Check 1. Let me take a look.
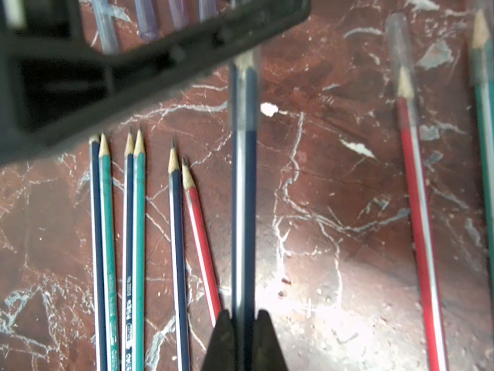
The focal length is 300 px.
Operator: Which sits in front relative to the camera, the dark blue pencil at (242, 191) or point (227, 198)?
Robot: dark blue pencil at (242, 191)
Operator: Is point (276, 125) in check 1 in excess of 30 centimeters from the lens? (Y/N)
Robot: N.
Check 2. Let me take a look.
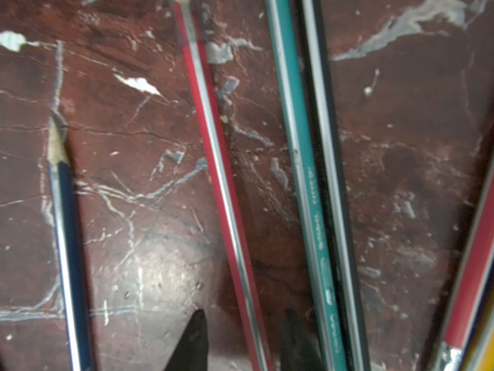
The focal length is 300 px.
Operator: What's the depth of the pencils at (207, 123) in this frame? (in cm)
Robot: 10
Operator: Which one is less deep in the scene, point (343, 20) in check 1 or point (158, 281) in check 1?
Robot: point (343, 20) in check 1
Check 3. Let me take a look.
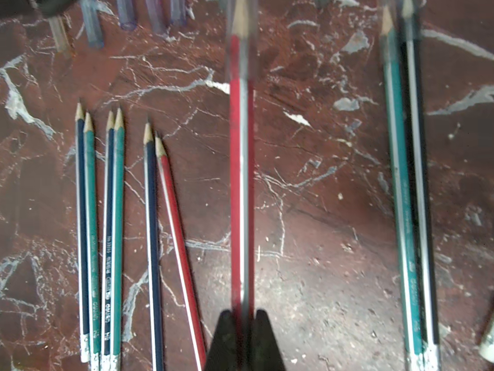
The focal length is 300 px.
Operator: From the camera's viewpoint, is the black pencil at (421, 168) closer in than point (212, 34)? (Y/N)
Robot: Y.
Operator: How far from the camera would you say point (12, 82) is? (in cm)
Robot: 26
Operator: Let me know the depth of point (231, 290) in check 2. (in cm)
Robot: 11
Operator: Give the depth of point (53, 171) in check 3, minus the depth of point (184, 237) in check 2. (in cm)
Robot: 14
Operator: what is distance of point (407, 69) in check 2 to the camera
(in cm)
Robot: 9
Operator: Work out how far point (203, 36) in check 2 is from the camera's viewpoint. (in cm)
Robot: 9
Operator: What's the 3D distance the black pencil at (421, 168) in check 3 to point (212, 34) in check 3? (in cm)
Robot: 14
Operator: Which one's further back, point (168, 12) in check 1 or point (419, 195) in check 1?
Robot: point (168, 12) in check 1
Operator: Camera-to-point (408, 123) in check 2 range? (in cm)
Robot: 10
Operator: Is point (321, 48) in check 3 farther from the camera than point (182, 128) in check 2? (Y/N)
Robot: Y.
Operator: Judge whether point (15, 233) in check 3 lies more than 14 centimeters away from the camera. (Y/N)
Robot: Y.
